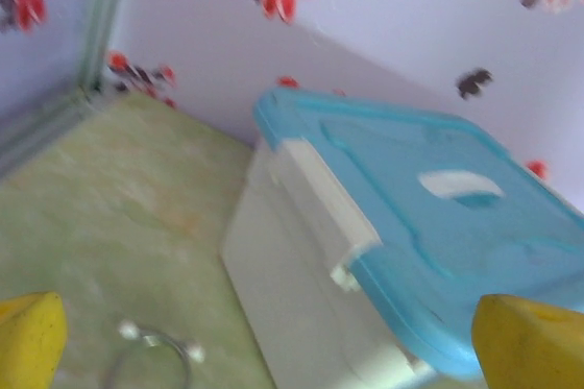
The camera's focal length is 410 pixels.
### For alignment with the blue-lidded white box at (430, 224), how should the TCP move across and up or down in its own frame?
Aligning the claw with the blue-lidded white box at (430, 224) in the end effector's frame takes 10.7 centimeters to the right and 9.8 centimeters down.

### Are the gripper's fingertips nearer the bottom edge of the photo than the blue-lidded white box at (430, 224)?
Yes.

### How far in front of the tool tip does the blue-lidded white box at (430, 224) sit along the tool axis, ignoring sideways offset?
The blue-lidded white box at (430, 224) is 15.0 centimeters ahead.

